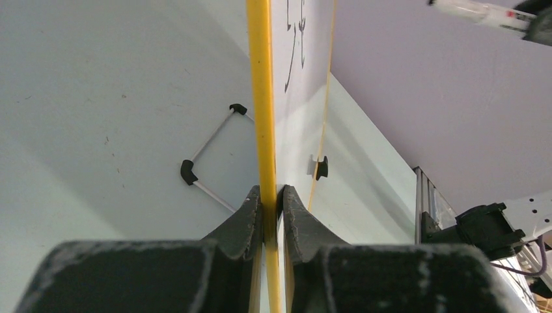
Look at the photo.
Say whether the arm needs to shift left or right to align with the white marker.
[A] right [B] left
-> A
Tell me how much farther the gripper must advance to line up with the white marker.
[A] 10.0 cm [B] 6.4 cm
-> B
